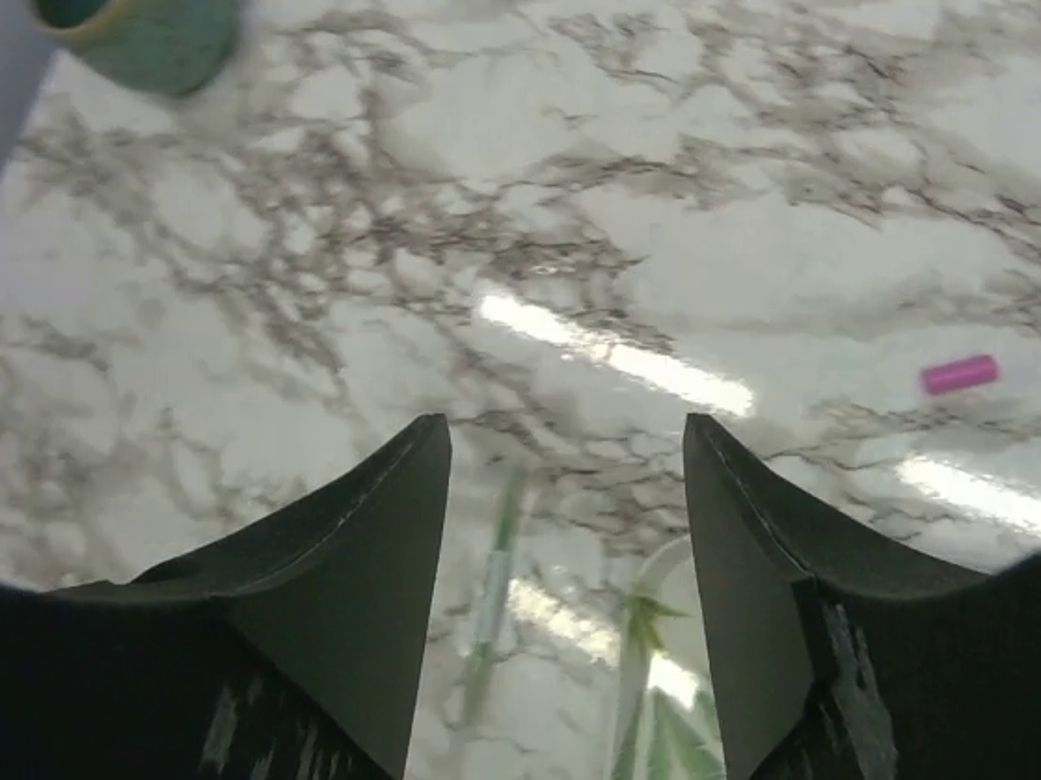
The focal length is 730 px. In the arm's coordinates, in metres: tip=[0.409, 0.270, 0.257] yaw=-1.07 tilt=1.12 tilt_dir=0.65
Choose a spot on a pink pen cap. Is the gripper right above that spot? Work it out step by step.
Pink pen cap: at (973, 371)
Going straight down, the gripper lands at: (719, 475)
Offset right in the picture ~ 0.120 m
Offset up in the picture ~ 0.044 m
Picture right, in the arm's axes = (cos(yaw), sin(yaw)) = (cos(-1.07), sin(-1.07)) = (0.480, -0.877)
Picture up, in the arm's axes = (-sin(yaw), cos(yaw)) = (0.877, 0.480)
Move = offset right * picture right + offset up * picture up = 0.120 * (0.480, -0.877) + 0.044 * (0.877, 0.480) = (0.096, -0.084) m
New position = tip + move = (0.409, 0.270) + (0.096, -0.084) = (0.505, 0.186) m
Length of the move = sqrt(0.096**2 + (-0.084)**2) = 0.128 m
Lined up (within 0.02 m)? 0.128 >= 0.02, so no
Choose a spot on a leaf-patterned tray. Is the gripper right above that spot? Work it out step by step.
Leaf-patterned tray: at (667, 723)
Going straight down, the gripper lands at: (719, 475)
Offset right in the picture ~ -0.030 m
Offset up in the picture ~ -0.118 m
Picture right, in the arm's axes = (cos(yaw), sin(yaw)) = (cos(-1.07), sin(-1.07)) = (0.480, -0.877)
Picture up, in the arm's axes = (-sin(yaw), cos(yaw)) = (0.877, 0.480)
Move = offset right * picture right + offset up * picture up = -0.030 * (0.480, -0.877) + (-0.118) * (0.877, 0.480) = (-0.118, -0.030) m
New position = tip + move = (0.409, 0.270) + (-0.118, -0.030) = (0.291, 0.240) m
Length of the move = sqrt((-0.118)**2 + (-0.030)**2) = 0.122 m
Lined up (within 0.02 m)? 0.122 >= 0.02, so no
